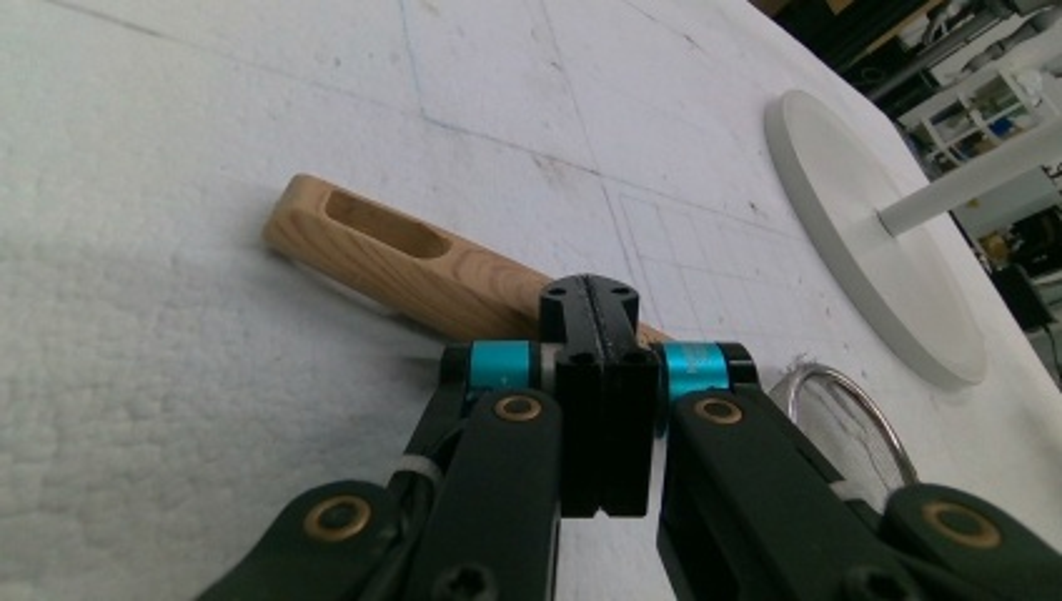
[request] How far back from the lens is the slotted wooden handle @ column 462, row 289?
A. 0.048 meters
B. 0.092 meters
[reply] B.
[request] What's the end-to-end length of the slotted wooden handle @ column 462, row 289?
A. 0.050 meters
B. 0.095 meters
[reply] A.
